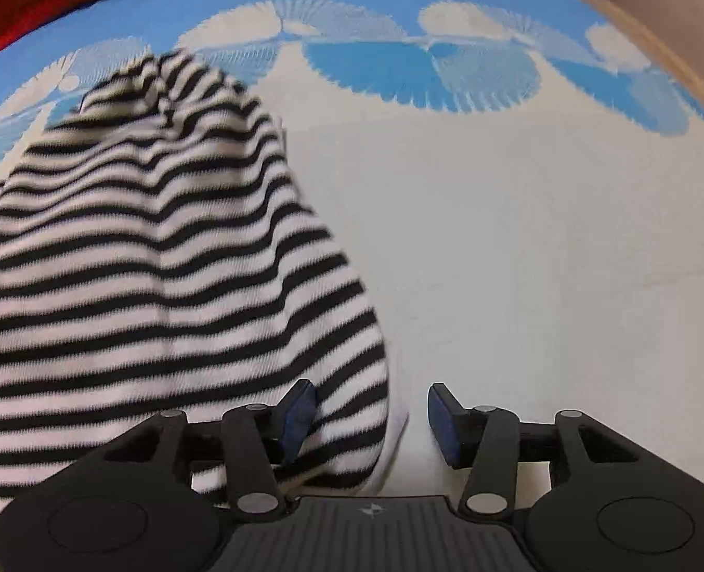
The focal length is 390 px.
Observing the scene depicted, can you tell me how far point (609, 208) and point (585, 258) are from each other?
6.6cm

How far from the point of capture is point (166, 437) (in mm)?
77

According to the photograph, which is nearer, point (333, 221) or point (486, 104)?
point (333, 221)

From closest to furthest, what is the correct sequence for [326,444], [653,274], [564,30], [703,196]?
1. [326,444]
2. [653,274]
3. [703,196]
4. [564,30]

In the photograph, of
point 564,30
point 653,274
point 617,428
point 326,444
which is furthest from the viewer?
point 564,30

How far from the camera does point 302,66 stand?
0.316 m

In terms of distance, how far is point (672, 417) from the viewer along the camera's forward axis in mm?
174

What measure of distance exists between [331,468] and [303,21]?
449 millimetres

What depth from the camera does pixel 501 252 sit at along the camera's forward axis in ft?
0.732

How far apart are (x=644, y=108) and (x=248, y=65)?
1.524ft

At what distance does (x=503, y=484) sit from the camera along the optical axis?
6.0 cm

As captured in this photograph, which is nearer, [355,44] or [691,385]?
[691,385]

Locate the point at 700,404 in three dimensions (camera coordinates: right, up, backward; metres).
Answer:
(0.238, -0.079, -0.177)

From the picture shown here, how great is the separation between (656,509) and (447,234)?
19.7 cm

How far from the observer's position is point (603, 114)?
32.3 centimetres

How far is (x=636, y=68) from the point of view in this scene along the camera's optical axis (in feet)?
1.350

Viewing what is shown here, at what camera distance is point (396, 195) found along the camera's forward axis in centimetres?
23.9

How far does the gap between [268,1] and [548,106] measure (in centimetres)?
37.9

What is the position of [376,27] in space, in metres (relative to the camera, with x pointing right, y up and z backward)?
(0.023, 0.292, -0.369)

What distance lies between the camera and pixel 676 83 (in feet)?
1.358

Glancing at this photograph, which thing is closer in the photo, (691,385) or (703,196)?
(691,385)

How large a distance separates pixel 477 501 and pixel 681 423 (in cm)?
22.9

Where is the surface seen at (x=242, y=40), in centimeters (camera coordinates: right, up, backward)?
(-12.1, 26.4, -34.7)
